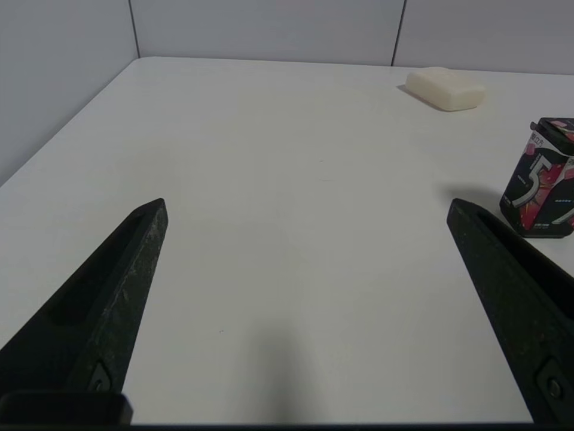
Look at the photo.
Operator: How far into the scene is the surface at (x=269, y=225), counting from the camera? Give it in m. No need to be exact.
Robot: around 0.29 m
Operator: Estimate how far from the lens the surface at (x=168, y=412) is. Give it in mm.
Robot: around 187 mm
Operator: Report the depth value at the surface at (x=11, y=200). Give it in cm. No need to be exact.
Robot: around 30 cm
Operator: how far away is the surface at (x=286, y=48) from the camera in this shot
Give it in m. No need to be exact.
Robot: around 0.59 m
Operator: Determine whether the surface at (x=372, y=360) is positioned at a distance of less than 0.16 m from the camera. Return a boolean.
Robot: false
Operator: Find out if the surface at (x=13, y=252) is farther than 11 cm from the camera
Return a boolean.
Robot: true
